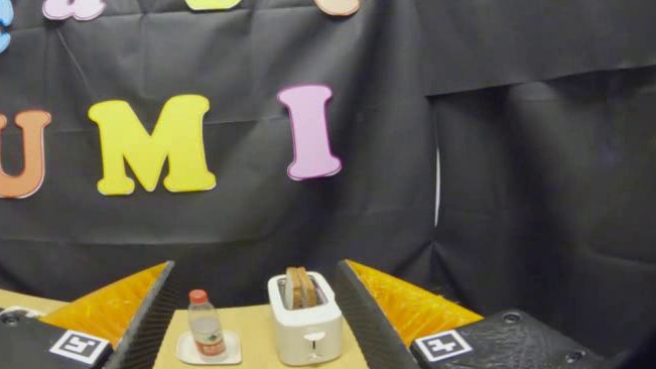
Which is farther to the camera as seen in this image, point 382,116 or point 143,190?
point 382,116

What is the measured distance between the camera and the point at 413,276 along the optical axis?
3.310ft

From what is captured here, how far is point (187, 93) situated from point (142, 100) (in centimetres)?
13.1

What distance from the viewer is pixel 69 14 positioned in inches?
23.92

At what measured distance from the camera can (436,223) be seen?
97.8 centimetres

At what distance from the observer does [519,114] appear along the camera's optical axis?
2.099 feet

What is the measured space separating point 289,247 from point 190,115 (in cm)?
51.7

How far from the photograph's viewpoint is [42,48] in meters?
0.60

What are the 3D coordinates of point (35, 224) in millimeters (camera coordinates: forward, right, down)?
(676, -847, 198)

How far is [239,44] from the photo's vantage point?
31.73 inches

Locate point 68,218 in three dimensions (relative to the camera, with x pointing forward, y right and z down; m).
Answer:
(0.716, -0.729, 0.156)

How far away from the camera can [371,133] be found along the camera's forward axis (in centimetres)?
92.0

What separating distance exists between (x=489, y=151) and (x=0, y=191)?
1.41 m

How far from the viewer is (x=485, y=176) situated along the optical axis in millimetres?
775

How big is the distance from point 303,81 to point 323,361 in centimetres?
80.3

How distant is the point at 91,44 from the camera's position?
65.7 cm

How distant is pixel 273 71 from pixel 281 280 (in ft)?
2.07

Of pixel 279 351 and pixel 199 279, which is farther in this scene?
pixel 199 279

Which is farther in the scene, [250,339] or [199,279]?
[199,279]

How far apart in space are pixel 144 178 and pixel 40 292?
632 millimetres

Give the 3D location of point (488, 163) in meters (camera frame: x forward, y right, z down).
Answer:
(0.762, 0.415, -0.039)
